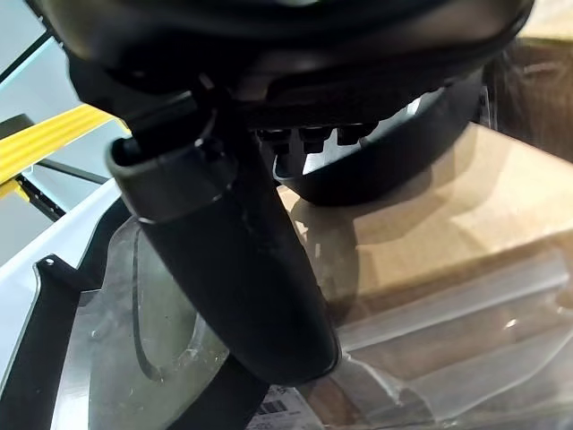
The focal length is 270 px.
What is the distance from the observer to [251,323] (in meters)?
0.077

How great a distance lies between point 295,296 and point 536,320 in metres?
0.132

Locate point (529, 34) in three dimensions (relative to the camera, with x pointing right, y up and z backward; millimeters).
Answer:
(140, 105, -152)

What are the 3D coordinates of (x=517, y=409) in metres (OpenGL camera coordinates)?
(0.131, -0.107, -0.148)

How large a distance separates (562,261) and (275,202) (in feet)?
0.447

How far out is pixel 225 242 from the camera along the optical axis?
0.208 ft

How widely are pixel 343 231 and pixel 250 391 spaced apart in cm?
10.0

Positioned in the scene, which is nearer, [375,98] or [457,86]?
[375,98]

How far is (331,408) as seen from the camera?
155 millimetres

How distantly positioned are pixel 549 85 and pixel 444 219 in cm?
9.6

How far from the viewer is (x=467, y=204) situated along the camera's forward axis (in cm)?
13.9

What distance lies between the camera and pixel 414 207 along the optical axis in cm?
15.4

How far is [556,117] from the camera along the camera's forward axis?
0.479ft

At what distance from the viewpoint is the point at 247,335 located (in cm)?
8.0

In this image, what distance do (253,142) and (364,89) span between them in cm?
2.9

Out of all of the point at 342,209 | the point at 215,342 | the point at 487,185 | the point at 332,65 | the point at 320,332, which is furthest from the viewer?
the point at 342,209

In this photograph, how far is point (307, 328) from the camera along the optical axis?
0.274 ft

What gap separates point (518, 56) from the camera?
160 mm

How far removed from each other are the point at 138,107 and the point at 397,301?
12.9cm

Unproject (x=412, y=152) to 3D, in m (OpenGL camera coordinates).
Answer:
(0.074, 0.039, -0.157)

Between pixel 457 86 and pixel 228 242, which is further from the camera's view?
pixel 457 86

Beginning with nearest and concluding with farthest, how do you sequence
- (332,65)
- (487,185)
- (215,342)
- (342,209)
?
1. (332,65)
2. (215,342)
3. (487,185)
4. (342,209)

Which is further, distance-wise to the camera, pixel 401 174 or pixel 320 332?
pixel 401 174
